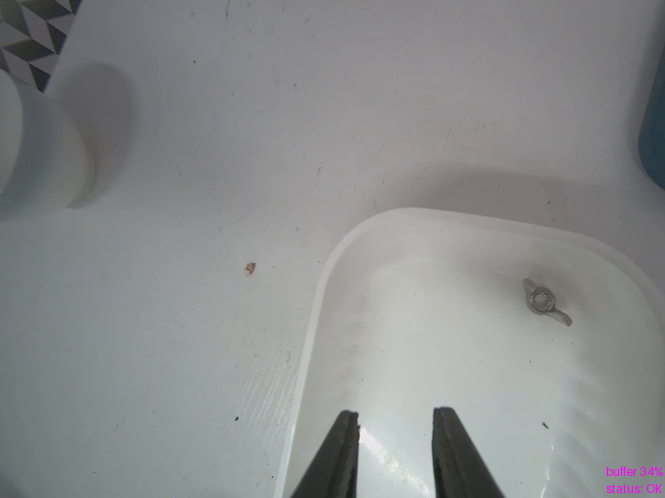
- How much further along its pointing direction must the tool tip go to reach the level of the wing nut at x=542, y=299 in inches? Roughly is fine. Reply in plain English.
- That'd be 3 inches.
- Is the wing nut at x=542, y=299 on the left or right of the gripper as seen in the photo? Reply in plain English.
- right
